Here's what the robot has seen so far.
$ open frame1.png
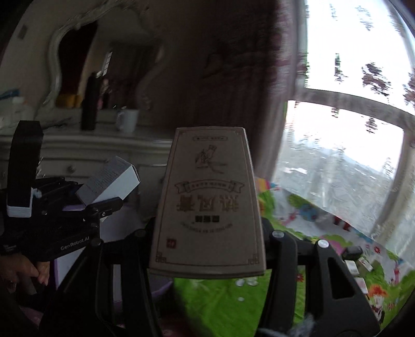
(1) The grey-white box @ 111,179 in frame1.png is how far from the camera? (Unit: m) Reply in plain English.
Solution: 0.17 meters from the camera.
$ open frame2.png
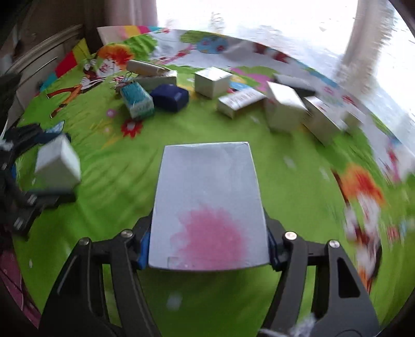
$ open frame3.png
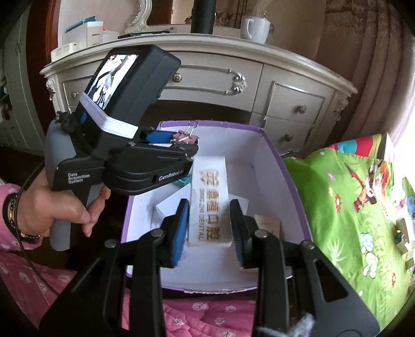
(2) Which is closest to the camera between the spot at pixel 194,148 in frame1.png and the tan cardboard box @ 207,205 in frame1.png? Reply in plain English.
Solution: The nearer one is the tan cardboard box @ 207,205 in frame1.png.
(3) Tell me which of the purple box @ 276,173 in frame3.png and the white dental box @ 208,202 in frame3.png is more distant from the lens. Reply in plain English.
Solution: The purple box is further.
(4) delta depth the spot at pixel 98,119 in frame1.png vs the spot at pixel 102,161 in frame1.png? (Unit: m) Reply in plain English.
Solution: My estimate is 0.23 meters.
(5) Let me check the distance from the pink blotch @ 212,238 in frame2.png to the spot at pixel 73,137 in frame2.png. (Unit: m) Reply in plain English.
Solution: Looks like 0.23 meters.
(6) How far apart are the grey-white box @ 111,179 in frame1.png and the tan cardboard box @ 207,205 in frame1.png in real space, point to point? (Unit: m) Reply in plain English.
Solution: It's about 0.14 meters.
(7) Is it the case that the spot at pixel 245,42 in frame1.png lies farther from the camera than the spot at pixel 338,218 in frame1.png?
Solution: yes
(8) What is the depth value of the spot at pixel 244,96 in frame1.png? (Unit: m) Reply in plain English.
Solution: The spot at pixel 244,96 in frame1.png sits about 0.60 meters away.
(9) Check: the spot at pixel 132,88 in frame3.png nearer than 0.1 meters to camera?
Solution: yes
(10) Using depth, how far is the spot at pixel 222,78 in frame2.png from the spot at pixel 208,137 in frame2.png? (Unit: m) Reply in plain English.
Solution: Best guess: 0.11 meters.
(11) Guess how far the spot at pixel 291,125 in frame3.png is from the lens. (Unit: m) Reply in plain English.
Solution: Looks like 0.44 meters.
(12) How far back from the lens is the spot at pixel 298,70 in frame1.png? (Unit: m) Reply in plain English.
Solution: The spot at pixel 298,70 in frame1.png sits about 0.61 meters away.
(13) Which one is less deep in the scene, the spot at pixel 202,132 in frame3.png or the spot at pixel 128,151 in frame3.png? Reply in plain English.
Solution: The spot at pixel 128,151 in frame3.png sits closer.
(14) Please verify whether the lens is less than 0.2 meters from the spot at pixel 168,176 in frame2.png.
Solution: yes
